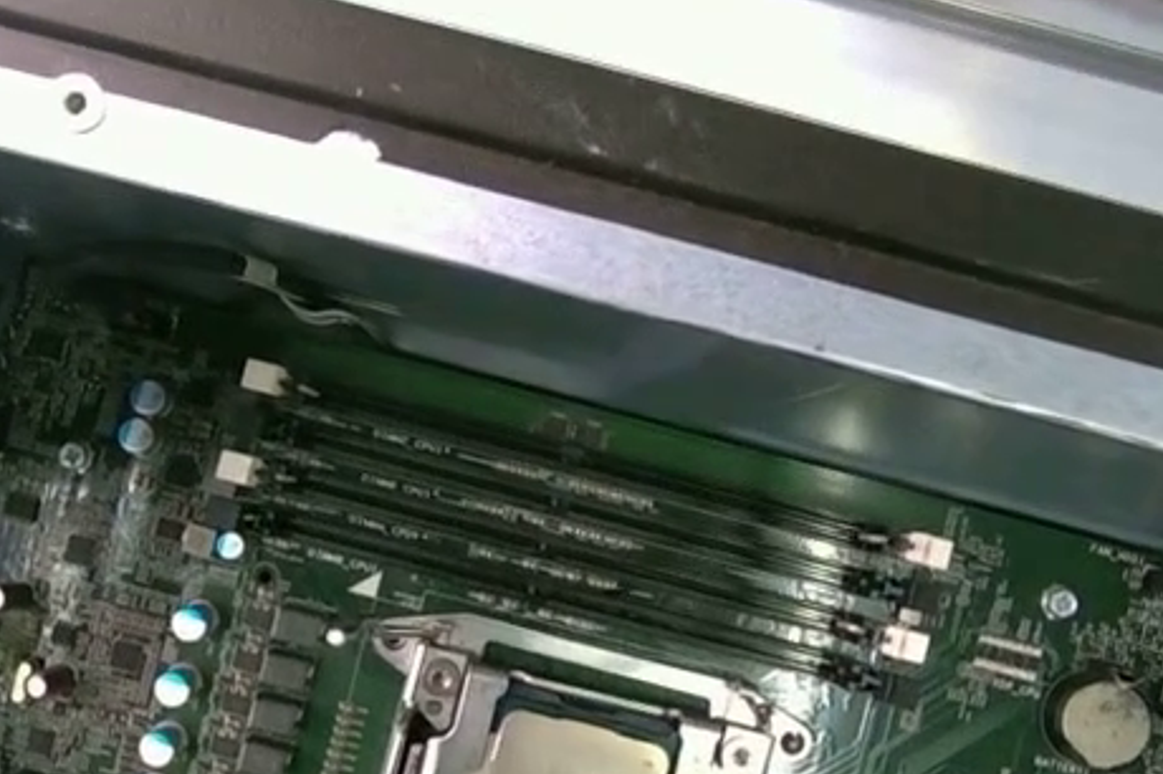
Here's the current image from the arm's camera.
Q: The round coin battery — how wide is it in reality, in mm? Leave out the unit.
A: 23
